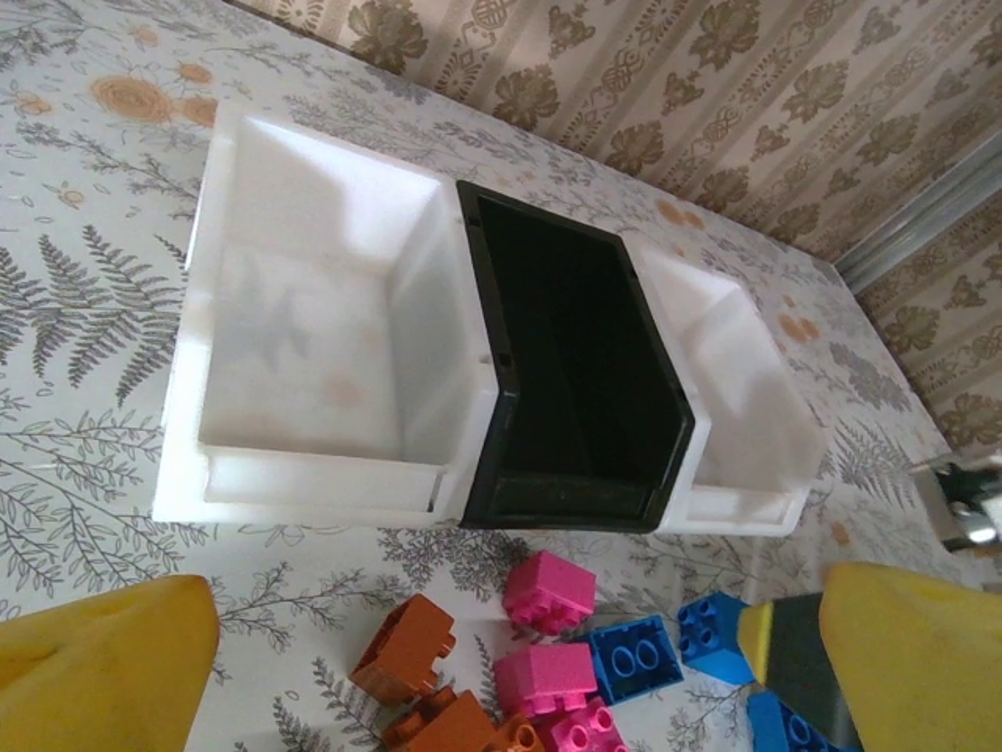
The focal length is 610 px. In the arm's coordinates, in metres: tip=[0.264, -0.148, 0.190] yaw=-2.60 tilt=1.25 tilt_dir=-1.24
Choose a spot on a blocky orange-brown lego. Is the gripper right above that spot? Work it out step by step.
Blocky orange-brown lego: pixel (395, 672)
Spot straight below the gripper: below the picture
Gap right in the picture ≈ 0.034 m
Gap up in the picture ≈ 0.031 m
Picture right, in the arm's axes = (cos(yaw), sin(yaw)) = (cos(-2.60), sin(-2.60)) = (-0.857, -0.516)
Picture up, in the arm's axes = (-sin(yaw), cos(yaw)) = (0.516, -0.857)
Move = gap right · picture right + gap up · picture up = 0.034 · (-0.857, -0.516) + 0.031 · (0.516, -0.857) = (-0.013, -0.044) m
Goal = tip + move = (0.264, -0.148) + (-0.013, -0.044) = (0.251, -0.192) m
Distance to move = √((-0.013)² + (-0.044)²) = 0.046 m
Lined up (within 0.02 m)? 0.046 ≥ 0.02, so no
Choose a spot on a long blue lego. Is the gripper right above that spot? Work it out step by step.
Long blue lego: pixel (780, 729)
Spot straight below the gripper: below the picture
Gap right in the picture ≈ 0.249 m
Gap up in the picture ≈ 0.035 m
Picture right, in the arm's axes = (cos(yaw), sin(yaw)) = (cos(-2.60), sin(-2.60)) = (-0.857, -0.516)
Picture up, in the arm's axes = (-sin(yaw), cos(yaw)) = (0.516, -0.857)
Move = gap right · picture right + gap up · picture up = 0.249 · (-0.857, -0.516) + 0.035 · (0.516, -0.857) = (-0.195, -0.158) m
Goal = tip + move = (0.264, -0.148) + (-0.195, -0.158) = (0.069, -0.306) m
Distance to move = √((-0.195)² + (-0.158)²) = 0.251 m
Lined up (within 0.02 m)? 0.251 ≥ 0.02, so no
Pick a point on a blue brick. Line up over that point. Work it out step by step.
Blue brick: pixel (634, 661)
Spot straight below the gripper: below the picture
Gap right in the picture ≈ 0.155 m
Gap up in the picture ≈ 0.054 m
Picture right, in the arm's axes = (cos(yaw), sin(yaw)) = (cos(-2.60), sin(-2.60)) = (-0.857, -0.516)
Picture up, in the arm's axes = (-sin(yaw), cos(yaw)) = (0.516, -0.857)
Move = gap right · picture right + gap up · picture up = 0.155 · (-0.857, -0.516) + 0.054 · (0.516, -0.857) = (-0.105, -0.126) m
Goal = tip + move = (0.264, -0.148) + (-0.105, -0.126) = (0.159, -0.274) m
Distance to move = √((-0.105)² + (-0.126)²) = 0.164 m
Lined up already (within 0.02 m)? 0.164 ≥ 0.02, so no
